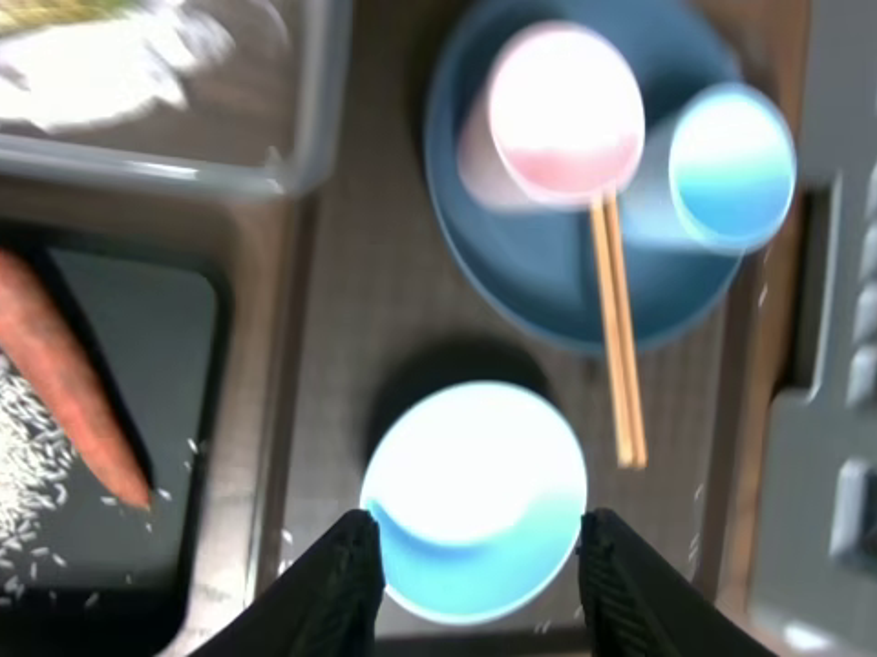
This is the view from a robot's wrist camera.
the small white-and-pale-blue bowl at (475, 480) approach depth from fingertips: 0.198 meters
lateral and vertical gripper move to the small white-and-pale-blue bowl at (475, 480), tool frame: 0.001 meters right and 0.157 meters down
